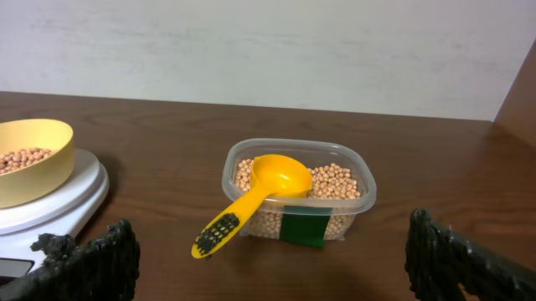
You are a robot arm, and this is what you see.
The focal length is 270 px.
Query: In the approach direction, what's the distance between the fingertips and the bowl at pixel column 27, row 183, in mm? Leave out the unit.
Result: 143
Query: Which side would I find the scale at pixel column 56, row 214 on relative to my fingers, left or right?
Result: left
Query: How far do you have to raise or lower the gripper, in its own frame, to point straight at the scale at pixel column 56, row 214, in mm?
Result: down 101
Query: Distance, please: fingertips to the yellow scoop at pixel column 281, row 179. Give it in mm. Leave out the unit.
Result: 196
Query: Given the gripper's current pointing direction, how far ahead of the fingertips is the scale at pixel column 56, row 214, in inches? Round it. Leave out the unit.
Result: 6
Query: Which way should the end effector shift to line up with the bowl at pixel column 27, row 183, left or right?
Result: left
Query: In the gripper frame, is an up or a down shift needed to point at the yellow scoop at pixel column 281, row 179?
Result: down
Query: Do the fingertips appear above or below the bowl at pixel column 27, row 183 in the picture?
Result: below
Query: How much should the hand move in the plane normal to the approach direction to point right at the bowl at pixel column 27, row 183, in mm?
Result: left 225, then down 64
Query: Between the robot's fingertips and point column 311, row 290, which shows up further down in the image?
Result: point column 311, row 290
